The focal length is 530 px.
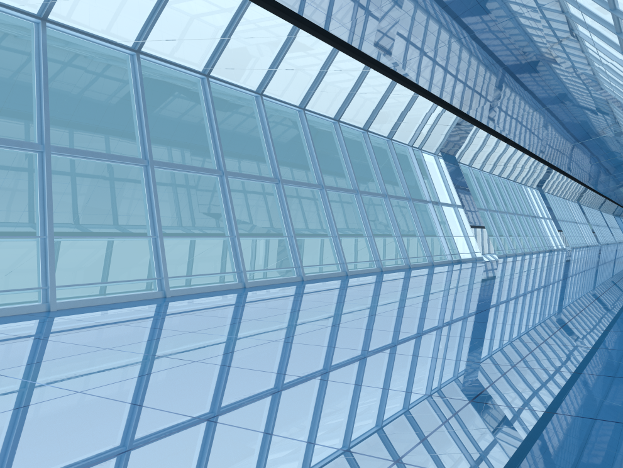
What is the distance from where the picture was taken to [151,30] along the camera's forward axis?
804cm

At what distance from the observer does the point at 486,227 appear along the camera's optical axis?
46410 mm

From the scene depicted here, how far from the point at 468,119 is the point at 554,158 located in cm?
869

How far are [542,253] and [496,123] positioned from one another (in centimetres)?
2019

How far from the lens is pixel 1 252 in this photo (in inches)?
2196

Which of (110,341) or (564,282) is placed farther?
(564,282)

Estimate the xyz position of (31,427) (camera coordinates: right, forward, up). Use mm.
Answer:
(-1336, 2925, -872)

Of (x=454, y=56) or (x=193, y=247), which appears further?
(x=193, y=247)

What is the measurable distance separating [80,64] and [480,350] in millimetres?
59250

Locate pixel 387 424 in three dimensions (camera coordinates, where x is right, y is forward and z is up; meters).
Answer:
(0.36, 2.89, -0.85)

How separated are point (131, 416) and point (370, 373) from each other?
60.2 inches

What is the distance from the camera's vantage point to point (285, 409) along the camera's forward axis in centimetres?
315

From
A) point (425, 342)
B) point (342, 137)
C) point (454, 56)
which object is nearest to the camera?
point (425, 342)

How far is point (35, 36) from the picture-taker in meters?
8.34

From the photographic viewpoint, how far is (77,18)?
26.0ft

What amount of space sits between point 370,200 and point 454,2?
32.6 metres

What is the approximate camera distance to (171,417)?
9.98 ft

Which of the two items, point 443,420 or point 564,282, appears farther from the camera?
point 564,282

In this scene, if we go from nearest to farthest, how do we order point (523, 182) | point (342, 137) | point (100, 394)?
point (100, 394), point (342, 137), point (523, 182)

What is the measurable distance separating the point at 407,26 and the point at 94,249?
51.9m

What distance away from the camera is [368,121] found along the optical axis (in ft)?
51.2

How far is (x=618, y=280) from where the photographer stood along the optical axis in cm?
1156

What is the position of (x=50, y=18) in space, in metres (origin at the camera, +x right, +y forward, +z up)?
(-4.35, 8.19, 3.44)
